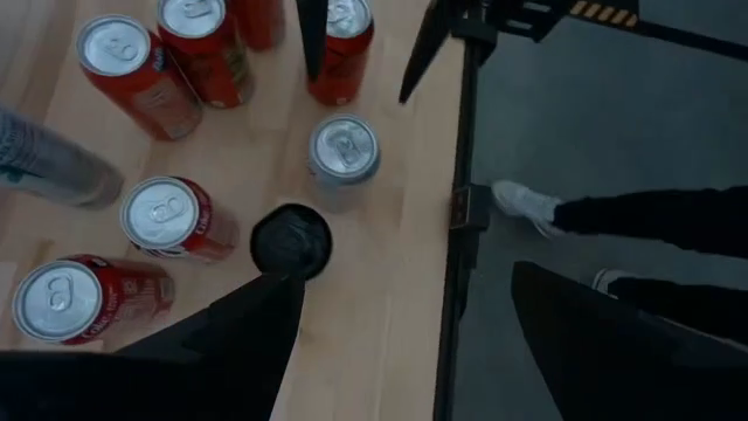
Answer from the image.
(1) If horizontal pixel positions are counted from the image's right edge, is the orange can at (195, 23)'s value smaller or larger than the gripper's?
Solution: larger
(2) Moving the red-and-silver can at (129, 66) away from the photo's centre by pushing: which side is the pusher on, left or right?
Solution: right
(3) Nudging the red-and-silver can at (129, 66) sideways with fingers on its left side in the camera's view: away from the gripper or toward the gripper?
Solution: toward the gripper
